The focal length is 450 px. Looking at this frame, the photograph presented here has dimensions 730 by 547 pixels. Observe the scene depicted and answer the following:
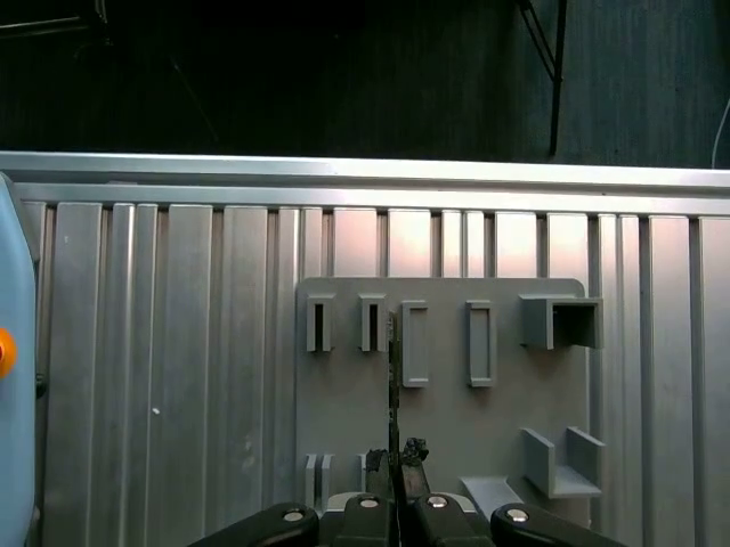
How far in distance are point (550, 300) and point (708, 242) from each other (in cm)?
15.9

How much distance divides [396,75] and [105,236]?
103.2cm

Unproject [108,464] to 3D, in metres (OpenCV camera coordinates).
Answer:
(-0.179, 0.130, 0.314)

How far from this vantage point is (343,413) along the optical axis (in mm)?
317

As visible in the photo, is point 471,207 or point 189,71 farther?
point 189,71

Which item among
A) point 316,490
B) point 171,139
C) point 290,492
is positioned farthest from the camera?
point 171,139

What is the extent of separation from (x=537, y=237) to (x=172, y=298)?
272 mm

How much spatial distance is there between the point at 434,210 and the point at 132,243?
8.63 inches

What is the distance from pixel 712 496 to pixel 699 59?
1.366m

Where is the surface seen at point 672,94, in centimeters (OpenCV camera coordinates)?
(84.7, -50.9, 122.4)

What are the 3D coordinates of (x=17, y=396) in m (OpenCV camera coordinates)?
(-0.219, 0.074, 0.283)

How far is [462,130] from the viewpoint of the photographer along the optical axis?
117.9cm

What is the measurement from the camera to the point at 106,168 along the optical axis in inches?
12.70

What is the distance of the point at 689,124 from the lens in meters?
1.221

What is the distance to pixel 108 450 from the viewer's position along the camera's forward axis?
315mm

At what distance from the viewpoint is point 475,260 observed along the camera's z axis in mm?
332

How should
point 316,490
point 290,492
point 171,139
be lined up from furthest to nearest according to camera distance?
point 171,139 → point 290,492 → point 316,490

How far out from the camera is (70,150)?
44.76 inches

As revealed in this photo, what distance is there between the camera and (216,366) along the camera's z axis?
320 millimetres

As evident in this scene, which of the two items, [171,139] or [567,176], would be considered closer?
[567,176]

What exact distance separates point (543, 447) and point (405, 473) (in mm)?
190

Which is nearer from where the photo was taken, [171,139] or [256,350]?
[256,350]

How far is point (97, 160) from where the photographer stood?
0.323 metres
